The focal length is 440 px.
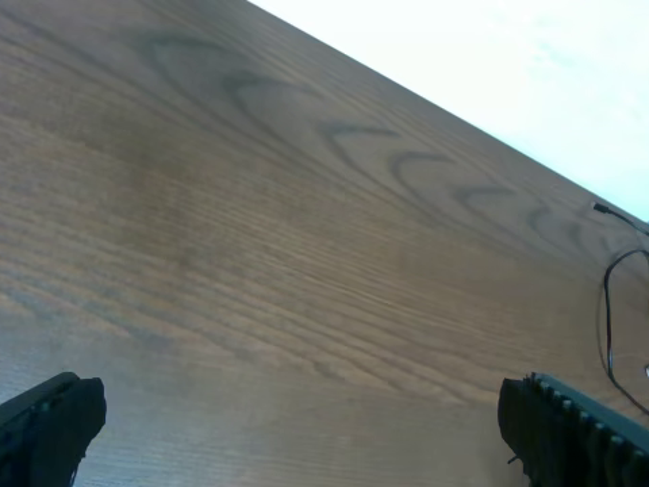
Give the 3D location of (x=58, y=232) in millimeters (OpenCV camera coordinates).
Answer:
(-210, -9, 335)

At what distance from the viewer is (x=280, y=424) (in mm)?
400

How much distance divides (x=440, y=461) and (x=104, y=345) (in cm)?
36.7

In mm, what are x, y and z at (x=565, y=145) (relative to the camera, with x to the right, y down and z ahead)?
(324, -132, 603)

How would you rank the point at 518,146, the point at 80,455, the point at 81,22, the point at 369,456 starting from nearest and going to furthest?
1. the point at 80,455
2. the point at 81,22
3. the point at 369,456
4. the point at 518,146

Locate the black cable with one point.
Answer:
(613,318)

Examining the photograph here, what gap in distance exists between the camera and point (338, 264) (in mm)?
457

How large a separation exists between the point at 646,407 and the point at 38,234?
0.84m

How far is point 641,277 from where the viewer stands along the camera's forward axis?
73.9 centimetres

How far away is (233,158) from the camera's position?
0.42m

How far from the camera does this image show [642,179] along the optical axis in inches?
25.62

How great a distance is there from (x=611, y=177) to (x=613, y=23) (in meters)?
0.32

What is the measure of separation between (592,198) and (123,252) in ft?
2.25

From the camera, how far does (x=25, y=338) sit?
314 millimetres

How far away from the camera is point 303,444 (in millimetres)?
408

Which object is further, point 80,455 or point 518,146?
point 518,146

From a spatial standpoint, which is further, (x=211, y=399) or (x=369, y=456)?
(x=369, y=456)

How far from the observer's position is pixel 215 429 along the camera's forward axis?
371mm
